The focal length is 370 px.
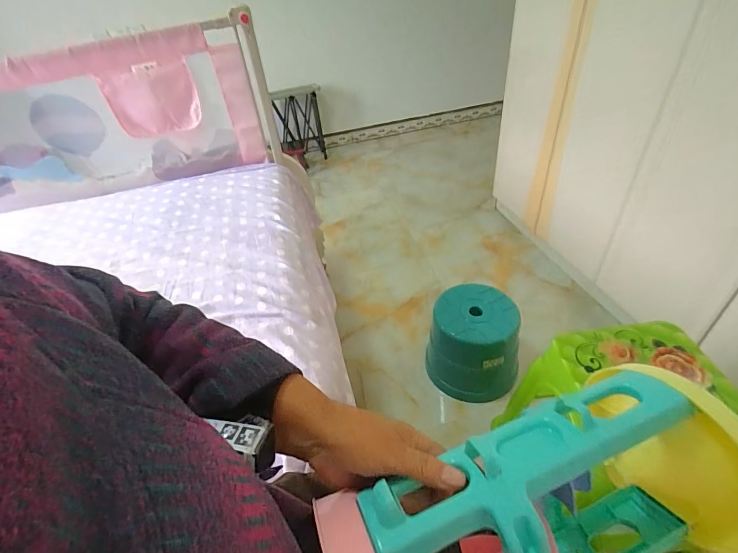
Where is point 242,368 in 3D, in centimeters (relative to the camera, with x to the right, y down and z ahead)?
(-10.3, 7.5, 30.4)

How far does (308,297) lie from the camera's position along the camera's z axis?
2.758ft

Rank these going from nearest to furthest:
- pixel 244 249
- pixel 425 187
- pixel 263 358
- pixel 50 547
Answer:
pixel 50 547 < pixel 263 358 < pixel 244 249 < pixel 425 187

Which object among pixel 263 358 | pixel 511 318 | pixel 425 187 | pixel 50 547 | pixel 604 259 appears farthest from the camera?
pixel 425 187

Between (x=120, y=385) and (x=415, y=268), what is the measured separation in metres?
1.51

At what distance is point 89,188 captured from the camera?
4.090 ft

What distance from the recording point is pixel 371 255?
176.3 cm

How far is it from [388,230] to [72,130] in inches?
50.59

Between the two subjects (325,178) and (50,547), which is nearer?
(50,547)

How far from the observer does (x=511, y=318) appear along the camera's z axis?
41.23 inches

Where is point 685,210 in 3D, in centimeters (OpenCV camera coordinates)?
(103.1, -21.4, 121.5)

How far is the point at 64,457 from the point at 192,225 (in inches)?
39.29

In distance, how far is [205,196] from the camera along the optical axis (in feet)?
3.76

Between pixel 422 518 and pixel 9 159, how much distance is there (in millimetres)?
1559

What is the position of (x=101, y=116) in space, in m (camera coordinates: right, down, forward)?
(-0.815, -0.488, 1.139)

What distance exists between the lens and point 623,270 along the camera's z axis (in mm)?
1350

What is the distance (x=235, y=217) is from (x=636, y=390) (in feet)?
3.22

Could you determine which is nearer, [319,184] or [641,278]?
[641,278]

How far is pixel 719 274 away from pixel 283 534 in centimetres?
140.6

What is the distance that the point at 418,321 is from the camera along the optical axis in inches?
53.86

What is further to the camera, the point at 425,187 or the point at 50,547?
the point at 425,187

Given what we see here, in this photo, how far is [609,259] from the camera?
140.8 cm

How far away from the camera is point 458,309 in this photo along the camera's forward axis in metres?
1.13
